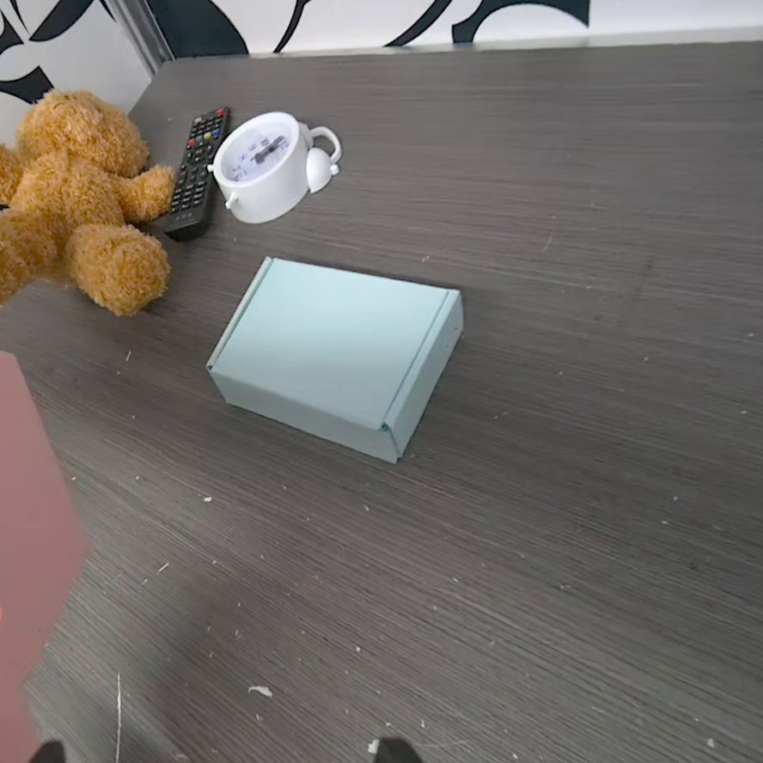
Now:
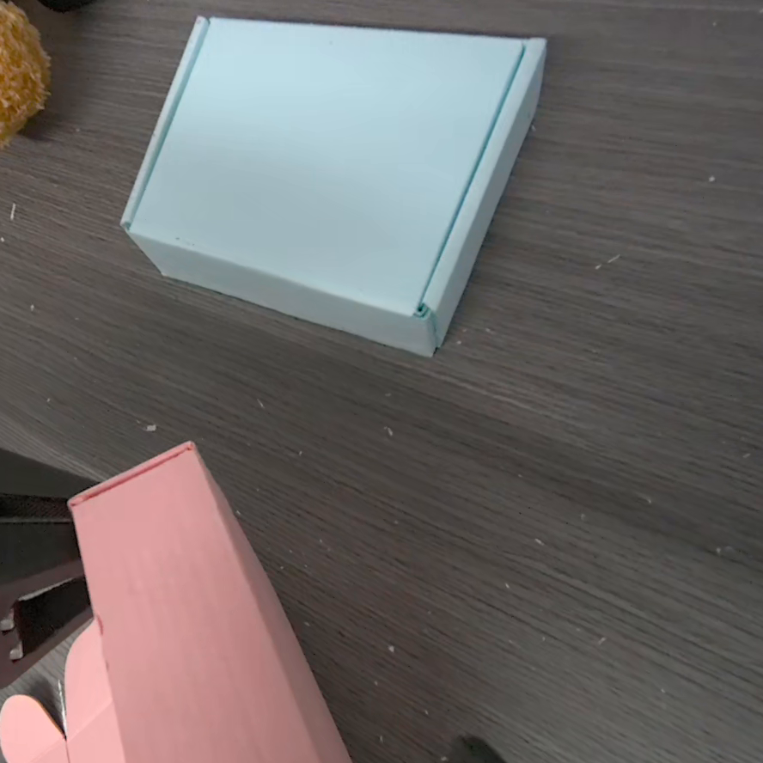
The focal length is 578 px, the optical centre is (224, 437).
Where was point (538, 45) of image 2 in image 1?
[455, 292]
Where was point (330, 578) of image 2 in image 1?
[320, 602]
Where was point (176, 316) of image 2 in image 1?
[233, 429]
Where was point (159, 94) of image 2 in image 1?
[237, 295]
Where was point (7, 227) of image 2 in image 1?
[122, 365]
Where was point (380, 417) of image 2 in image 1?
[360, 498]
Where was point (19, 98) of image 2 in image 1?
[149, 289]
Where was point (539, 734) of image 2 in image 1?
[450, 706]
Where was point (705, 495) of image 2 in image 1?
[555, 553]
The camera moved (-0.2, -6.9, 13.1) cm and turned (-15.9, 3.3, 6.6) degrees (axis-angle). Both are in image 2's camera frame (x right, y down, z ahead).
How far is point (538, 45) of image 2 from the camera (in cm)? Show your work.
Match in image 1: (455, 292)
Lens distortion: small, but non-square pixels can throw off triangulation
Estimated depth ≈ 20.6 cm
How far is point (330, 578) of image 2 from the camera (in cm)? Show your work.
Match in image 1: (320, 602)
Lens distortion: small, but non-square pixels can throw off triangulation
Estimated depth ≈ 24.8 cm
